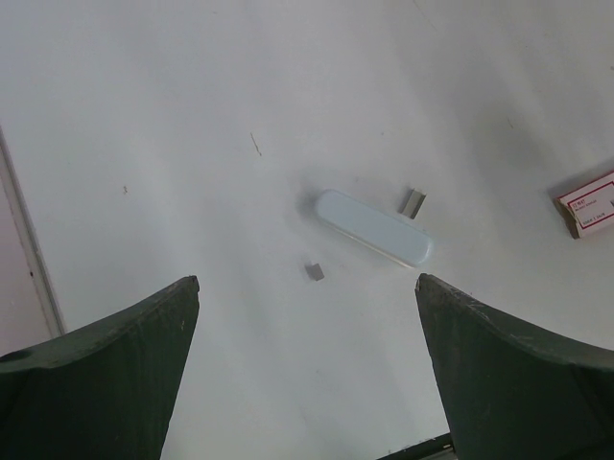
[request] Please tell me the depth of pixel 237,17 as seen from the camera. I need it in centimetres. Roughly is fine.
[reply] 36 cm
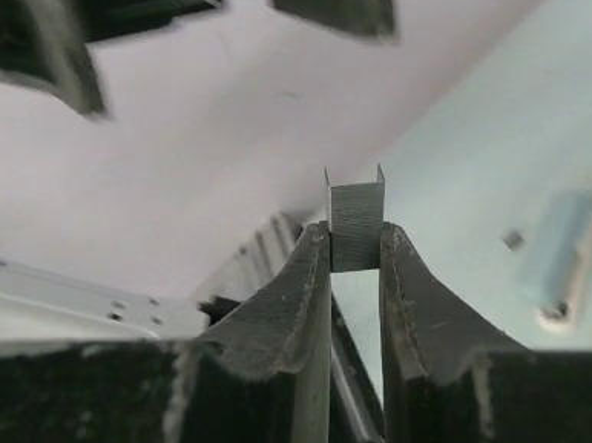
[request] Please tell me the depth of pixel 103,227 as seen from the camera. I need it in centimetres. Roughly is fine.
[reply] 76 cm
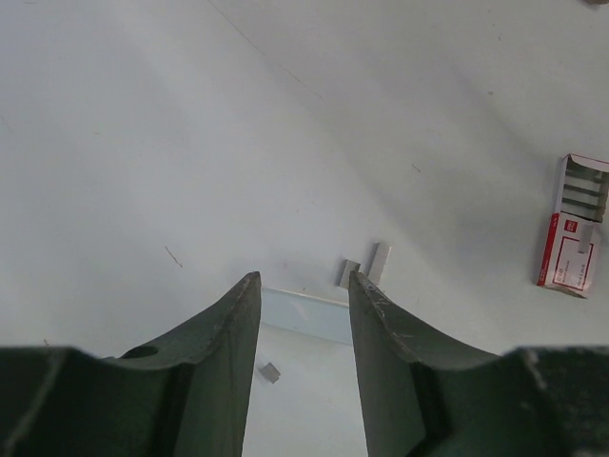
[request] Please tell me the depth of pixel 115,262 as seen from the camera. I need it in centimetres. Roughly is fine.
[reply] 34 cm
